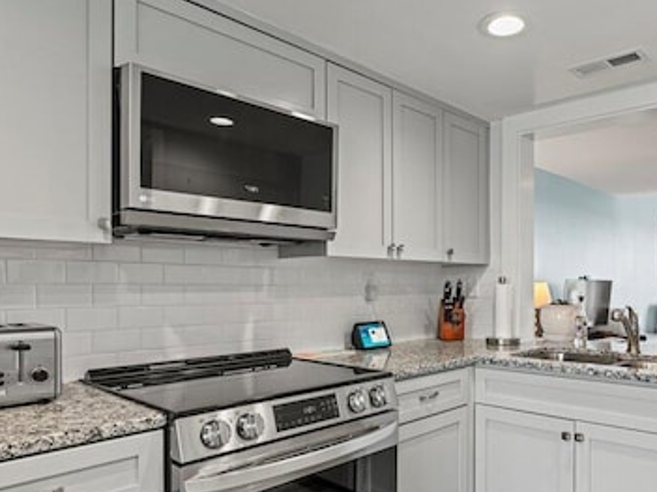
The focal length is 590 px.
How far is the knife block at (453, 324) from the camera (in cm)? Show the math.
Opposite edges: (451, 303), (451, 341)
Actual size ≈ 21.6 cm
Apparent size = 341 − 303 = 38 px
Depth = focal length × actual size / apparent size = 590 × 21.6 / 38 = 335.4 cm
